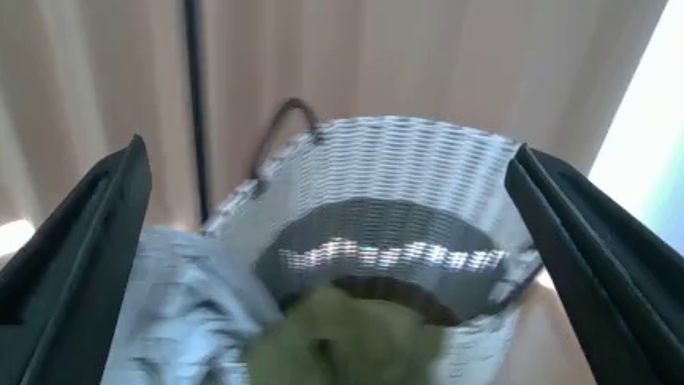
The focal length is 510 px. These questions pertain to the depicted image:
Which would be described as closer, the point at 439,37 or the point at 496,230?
the point at 496,230

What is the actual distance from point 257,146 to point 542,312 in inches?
25.02

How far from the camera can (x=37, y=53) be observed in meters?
0.826

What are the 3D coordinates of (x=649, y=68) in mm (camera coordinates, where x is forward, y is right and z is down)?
(917, 522, -210)

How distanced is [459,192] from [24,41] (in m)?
0.748

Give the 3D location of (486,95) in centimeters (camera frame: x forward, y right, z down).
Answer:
(102.7, 28.0, -18.7)

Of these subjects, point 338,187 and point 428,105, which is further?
point 428,105

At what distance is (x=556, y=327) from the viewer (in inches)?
39.15

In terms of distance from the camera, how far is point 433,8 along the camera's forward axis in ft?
2.973

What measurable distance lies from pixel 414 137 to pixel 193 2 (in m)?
0.365

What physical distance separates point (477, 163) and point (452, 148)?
42mm

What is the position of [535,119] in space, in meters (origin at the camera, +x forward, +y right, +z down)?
(1.052, 0.381, -0.144)

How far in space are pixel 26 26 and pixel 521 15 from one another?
33.43 inches

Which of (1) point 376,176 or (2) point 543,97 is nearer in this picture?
(1) point 376,176

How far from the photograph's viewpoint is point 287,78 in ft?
3.078

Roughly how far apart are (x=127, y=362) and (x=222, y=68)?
2.038 feet

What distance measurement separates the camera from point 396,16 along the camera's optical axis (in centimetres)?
90.2

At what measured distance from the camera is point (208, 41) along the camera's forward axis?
873 millimetres

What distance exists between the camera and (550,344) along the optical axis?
962 millimetres

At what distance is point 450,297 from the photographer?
0.833 m

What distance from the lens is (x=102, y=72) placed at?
87.2 cm
